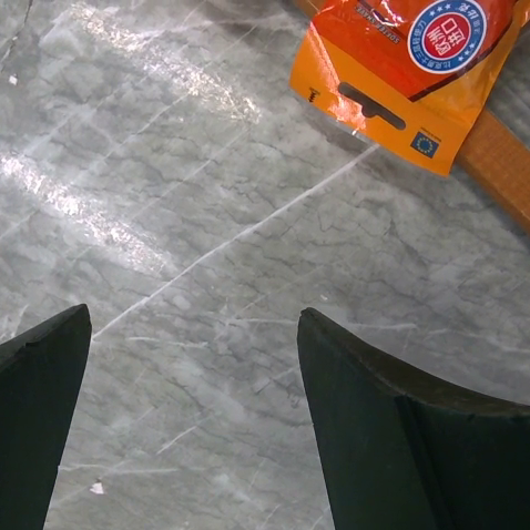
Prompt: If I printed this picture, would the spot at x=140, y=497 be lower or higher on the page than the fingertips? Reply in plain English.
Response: In the picture, the spot at x=140, y=497 appears lower than the fingertips.

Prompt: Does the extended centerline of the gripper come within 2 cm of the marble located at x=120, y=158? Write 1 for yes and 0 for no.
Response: 0

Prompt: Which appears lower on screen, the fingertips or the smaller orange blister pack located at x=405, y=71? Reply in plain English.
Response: In the photo, the fingertips appear lower than the smaller orange blister pack located at x=405, y=71.

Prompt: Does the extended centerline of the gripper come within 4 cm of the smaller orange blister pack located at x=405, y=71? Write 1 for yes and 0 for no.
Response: 0

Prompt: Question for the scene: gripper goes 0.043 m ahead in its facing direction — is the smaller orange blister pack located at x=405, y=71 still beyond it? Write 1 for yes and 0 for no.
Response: 1

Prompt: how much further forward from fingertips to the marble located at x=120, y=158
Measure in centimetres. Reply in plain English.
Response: Along the gripper's pointing direction, the marble located at x=120, y=158 lies ahead of the fingertips by 10.8 cm.

